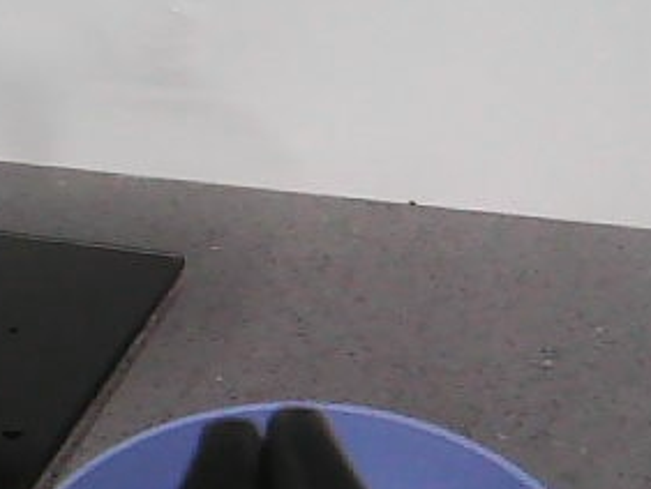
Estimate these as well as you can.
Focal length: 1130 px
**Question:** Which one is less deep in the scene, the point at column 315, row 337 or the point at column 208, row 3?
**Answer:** the point at column 315, row 337

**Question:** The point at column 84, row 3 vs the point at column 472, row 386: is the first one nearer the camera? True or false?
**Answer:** False.

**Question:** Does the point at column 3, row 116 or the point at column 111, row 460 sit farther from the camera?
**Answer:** The point at column 3, row 116 is further away.

